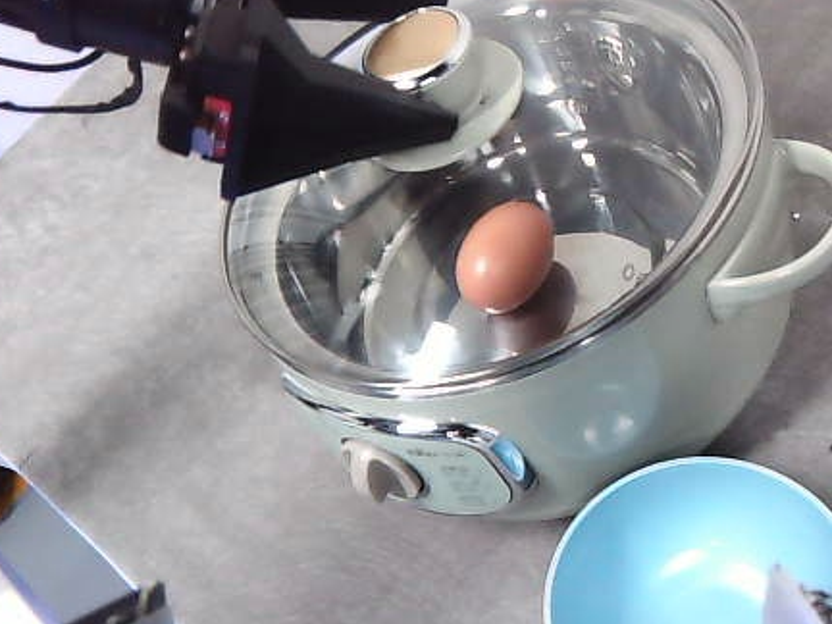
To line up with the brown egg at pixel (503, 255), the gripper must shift right.
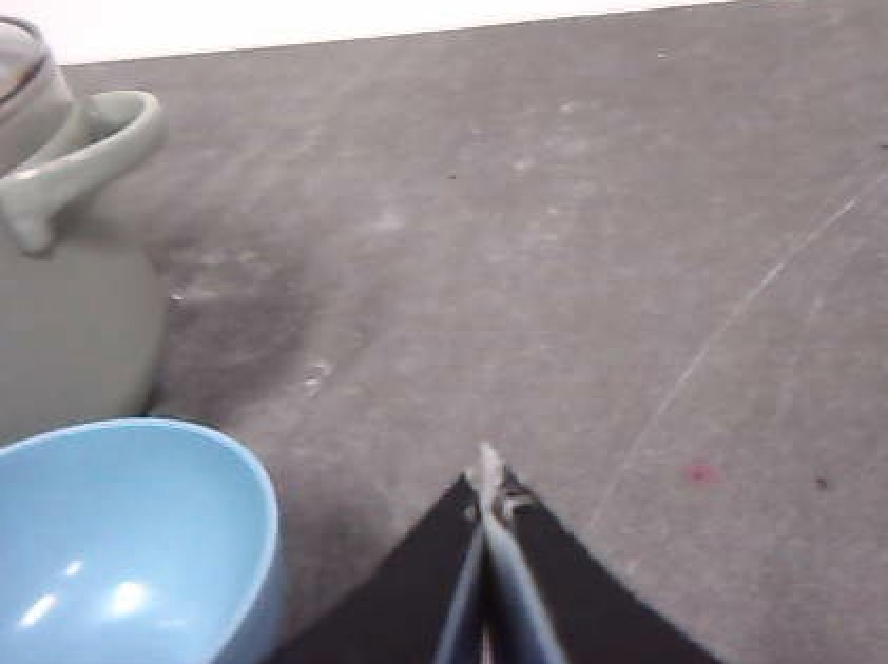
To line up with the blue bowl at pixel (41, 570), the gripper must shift left.
